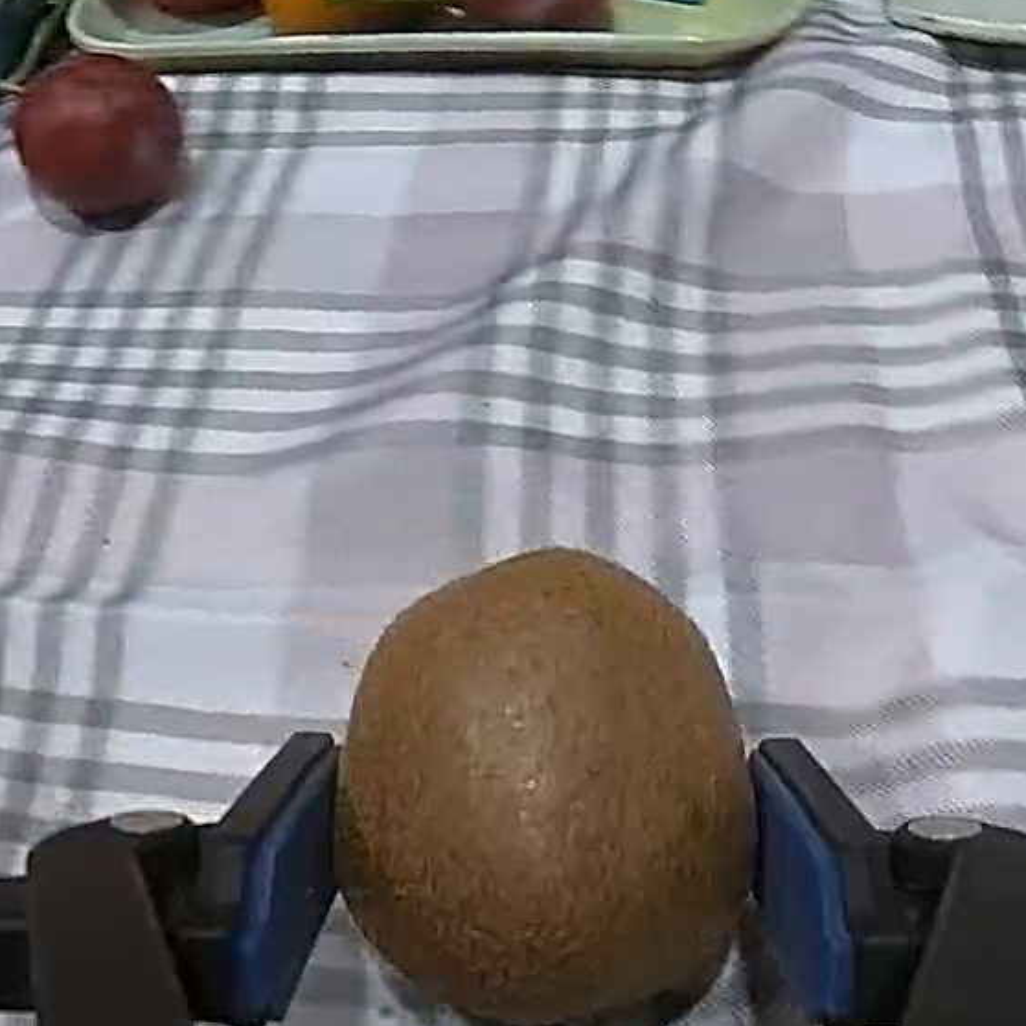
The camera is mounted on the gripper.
Question: Would shifting the brown fuzzy kiwi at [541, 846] to the right, in the camera's view, reduce its clearance from the dark round fruit at [102, 140]?
Answer: no

Question: If you read the image row by row starting at the bottom edge, which of the dark round fruit at [102, 140] or the brown fuzzy kiwi comes up first?
Answer: the brown fuzzy kiwi

Question: Cutting the photo along a vertical line between the dark round fruit at [102, 140] and the brown fuzzy kiwi, which half, left or right, would the dark round fruit at [102, 140] end up in?
Answer: left

